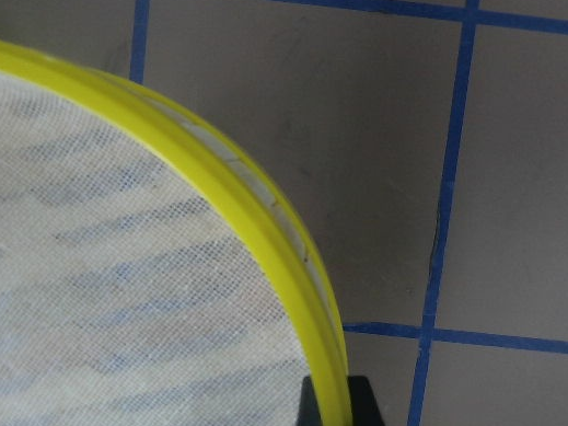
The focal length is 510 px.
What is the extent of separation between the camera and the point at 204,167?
0.381ft

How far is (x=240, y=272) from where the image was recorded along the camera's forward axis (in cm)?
15.2

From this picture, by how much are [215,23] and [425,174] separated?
0.190 metres

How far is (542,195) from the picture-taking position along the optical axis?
377mm

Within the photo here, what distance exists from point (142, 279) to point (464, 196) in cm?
28.7

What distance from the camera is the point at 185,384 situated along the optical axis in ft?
0.528

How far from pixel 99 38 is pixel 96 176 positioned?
25.9 centimetres

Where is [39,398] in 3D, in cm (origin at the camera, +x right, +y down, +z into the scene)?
(-8.1, 6.1, 16.9)

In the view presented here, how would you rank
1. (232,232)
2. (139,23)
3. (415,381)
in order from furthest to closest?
(415,381) > (139,23) > (232,232)

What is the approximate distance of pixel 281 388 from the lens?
0.155 metres

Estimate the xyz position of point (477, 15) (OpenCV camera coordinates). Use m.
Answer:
(0.141, -0.143, 0.364)

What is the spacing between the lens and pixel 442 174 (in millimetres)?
377

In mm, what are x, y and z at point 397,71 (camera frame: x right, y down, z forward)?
(83, -104, 369)

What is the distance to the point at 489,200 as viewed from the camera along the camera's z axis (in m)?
0.378

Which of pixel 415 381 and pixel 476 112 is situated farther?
pixel 415 381

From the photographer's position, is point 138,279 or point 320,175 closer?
point 138,279

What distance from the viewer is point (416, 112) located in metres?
0.372

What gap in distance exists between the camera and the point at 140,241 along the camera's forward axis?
0.156m

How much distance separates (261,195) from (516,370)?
1.150 ft

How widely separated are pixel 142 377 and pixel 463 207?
0.945 feet

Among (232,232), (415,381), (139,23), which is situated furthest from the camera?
(415,381)

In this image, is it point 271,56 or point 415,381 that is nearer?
point 271,56

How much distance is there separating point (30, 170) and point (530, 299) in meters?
0.362
